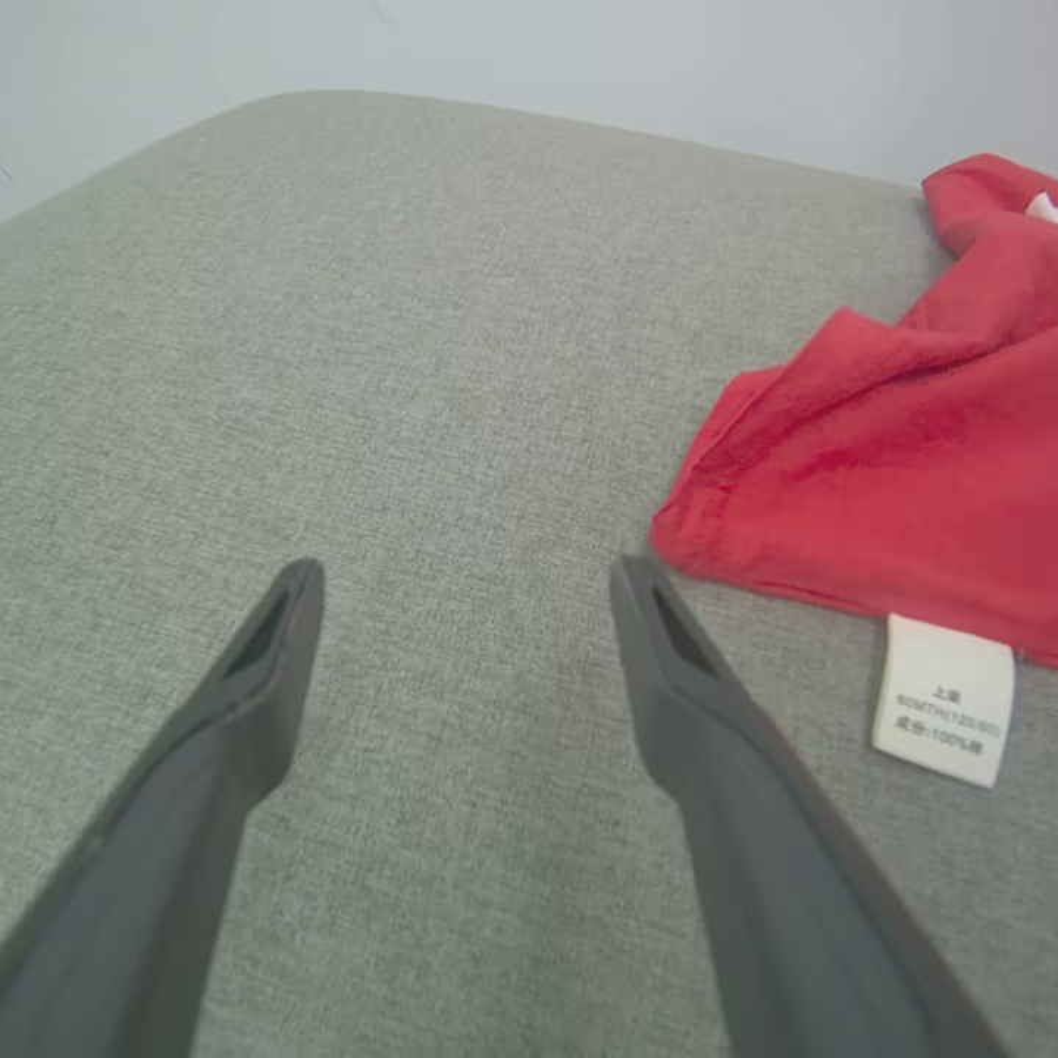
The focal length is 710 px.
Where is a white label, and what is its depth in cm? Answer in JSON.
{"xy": [945, 710], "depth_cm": 15.4}
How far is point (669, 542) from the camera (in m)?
0.170
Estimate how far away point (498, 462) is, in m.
0.195
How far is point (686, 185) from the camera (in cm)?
32.5
